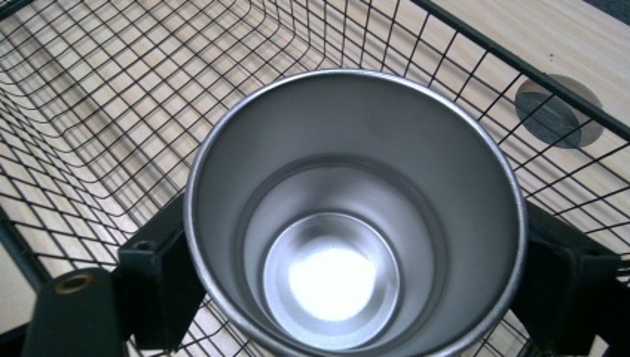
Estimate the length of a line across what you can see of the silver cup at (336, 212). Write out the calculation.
Real size ≈ 7.3 cm
Opposite edges: (184, 212), (523, 212)
Apparent size = 523 - 184 = 339 px
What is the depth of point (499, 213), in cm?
7.7
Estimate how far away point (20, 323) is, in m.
0.152
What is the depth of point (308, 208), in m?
0.125
